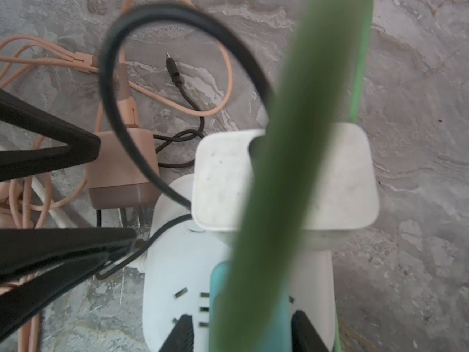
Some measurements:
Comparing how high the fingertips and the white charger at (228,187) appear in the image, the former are lower.
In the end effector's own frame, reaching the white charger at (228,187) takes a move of 0.1 cm to the left, 5.4 cm up and 0.6 cm forward.
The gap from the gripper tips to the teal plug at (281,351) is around 2.7 cm.
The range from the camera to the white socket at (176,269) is 12.8 cm.
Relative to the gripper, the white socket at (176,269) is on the left.
